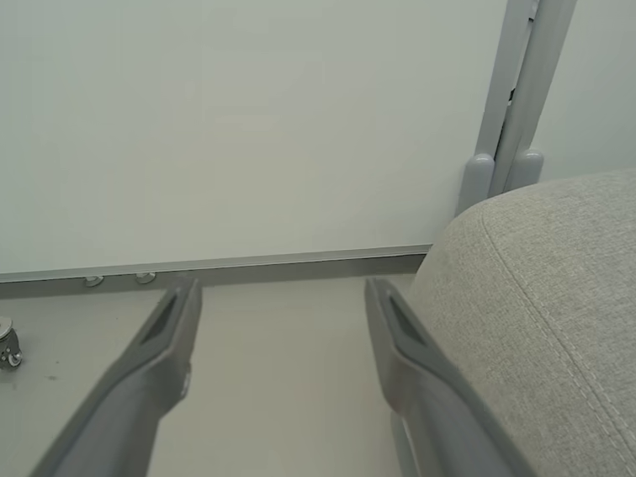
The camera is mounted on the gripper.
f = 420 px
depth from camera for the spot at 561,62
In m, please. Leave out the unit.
0.559
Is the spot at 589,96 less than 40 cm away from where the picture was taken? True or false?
false
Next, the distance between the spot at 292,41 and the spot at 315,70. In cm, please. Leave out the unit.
4.5
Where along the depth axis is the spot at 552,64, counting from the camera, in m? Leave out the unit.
0.559
